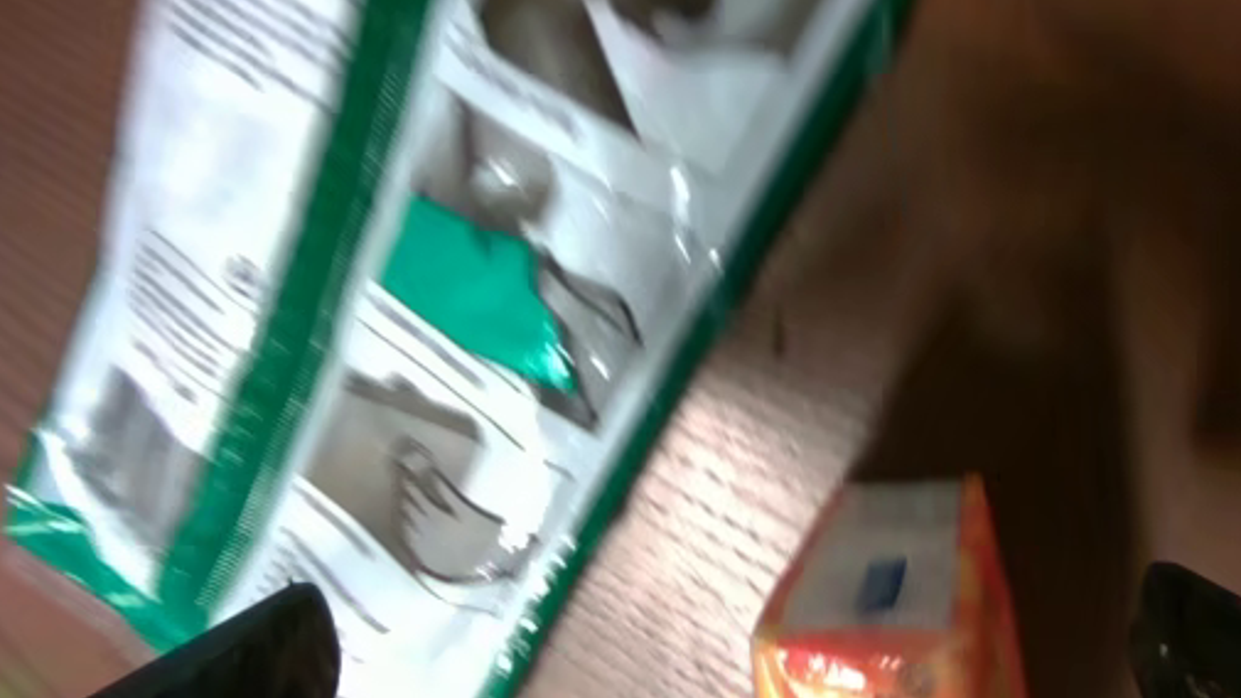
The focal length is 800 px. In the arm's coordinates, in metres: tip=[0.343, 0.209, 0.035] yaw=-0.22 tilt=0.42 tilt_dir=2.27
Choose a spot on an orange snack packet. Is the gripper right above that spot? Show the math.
Orange snack packet: at (885, 650)
Where the gripper would land: (811, 511)
Gap right in the image ≈ 0.021 m
Gap up in the image ≈ 0.006 m, ignoring height (the point only appears below the landing spot because of the viewpoint)
Image right, in the arm's axes = (cos(yaw), sin(yaw)) = (cos(-0.22), sin(-0.22)) = (0.976, -0.218)
Image up, in the arm's axes = (-sin(yaw), cos(yaw)) = (0.218, 0.976)
Move = gap right × image right + gap up × image up = 0.021 × (0.976, -0.218) + 0.006 × (0.218, 0.976) = (0.022, 0.001) m
New position = tip + move = (0.343, 0.209) + (0.022, 0.001) = (0.365, 0.210) m
Length of the move = √(0.022² + 0.001²) = 0.022 m
Lined up (within 0.02 m)? 0.022 ≥ 0.02, so no
